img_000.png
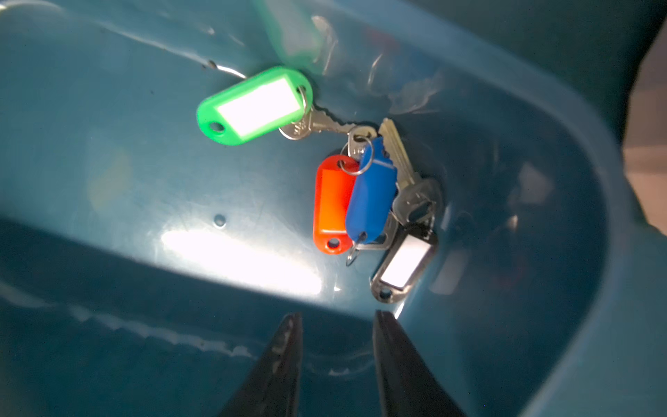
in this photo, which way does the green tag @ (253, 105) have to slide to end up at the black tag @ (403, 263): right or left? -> right
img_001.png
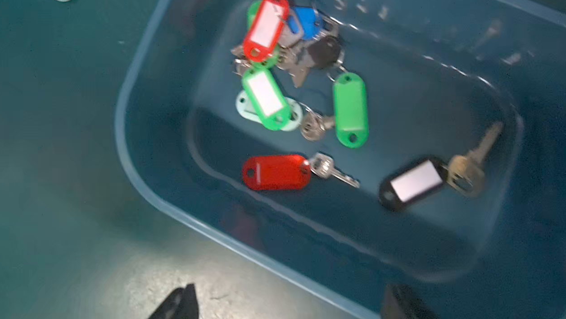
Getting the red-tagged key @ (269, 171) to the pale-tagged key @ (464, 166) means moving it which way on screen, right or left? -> right
